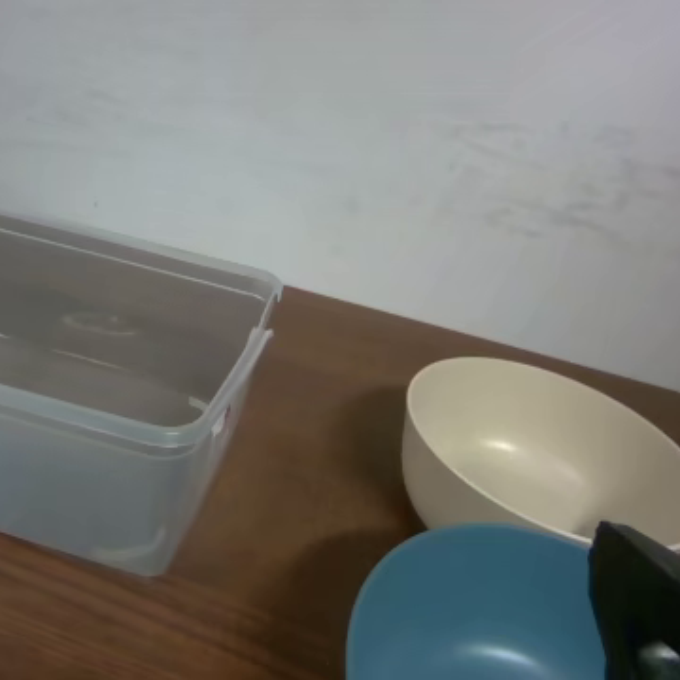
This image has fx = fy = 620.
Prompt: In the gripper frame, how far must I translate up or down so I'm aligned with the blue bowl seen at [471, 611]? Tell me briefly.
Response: Approximately 160 mm down.

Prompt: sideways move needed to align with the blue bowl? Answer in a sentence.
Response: I'd say 95 mm right.

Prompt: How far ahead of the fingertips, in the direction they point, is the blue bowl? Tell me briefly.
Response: About 132 mm along the axis.

